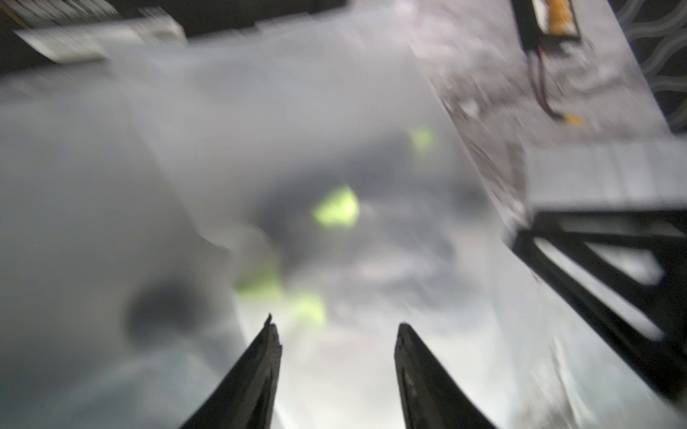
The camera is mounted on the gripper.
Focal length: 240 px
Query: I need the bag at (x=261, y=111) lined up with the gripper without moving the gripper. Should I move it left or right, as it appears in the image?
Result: Right.
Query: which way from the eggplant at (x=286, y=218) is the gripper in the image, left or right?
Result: Right.
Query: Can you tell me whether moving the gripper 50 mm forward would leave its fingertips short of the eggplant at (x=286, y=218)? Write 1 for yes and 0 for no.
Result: 1
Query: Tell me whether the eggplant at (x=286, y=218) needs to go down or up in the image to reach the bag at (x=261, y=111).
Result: Up.
